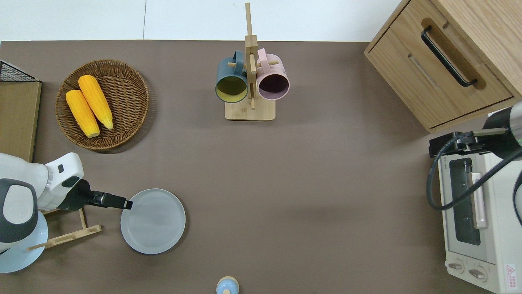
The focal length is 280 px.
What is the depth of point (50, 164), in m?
0.593
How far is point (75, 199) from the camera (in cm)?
61.8
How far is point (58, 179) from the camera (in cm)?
56.9
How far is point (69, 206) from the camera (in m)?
0.617
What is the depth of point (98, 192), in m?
0.680
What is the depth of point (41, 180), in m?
0.550
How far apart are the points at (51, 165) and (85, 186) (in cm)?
8.2
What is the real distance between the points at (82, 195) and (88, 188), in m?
0.022
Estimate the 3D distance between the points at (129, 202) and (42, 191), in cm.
19.9
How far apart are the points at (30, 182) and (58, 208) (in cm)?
10.0
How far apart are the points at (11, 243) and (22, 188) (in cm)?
9.1
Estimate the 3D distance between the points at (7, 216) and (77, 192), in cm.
16.2
